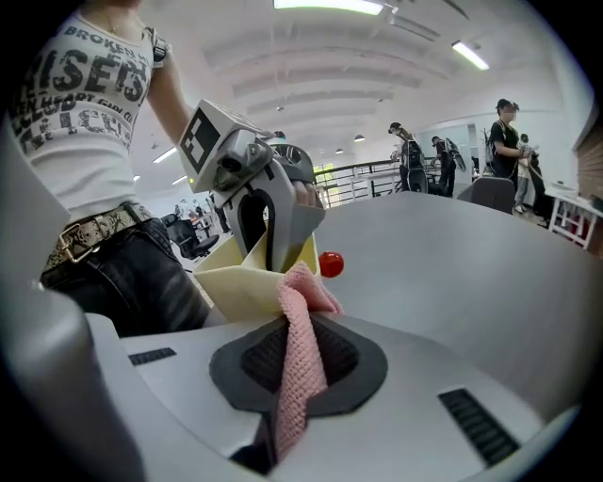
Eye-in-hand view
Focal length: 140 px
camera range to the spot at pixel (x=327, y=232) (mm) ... 418
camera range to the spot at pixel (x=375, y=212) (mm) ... 485
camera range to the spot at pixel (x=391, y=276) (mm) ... 195
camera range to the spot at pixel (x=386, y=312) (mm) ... 146
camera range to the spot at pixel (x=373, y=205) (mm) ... 571
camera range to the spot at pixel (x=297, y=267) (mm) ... 106
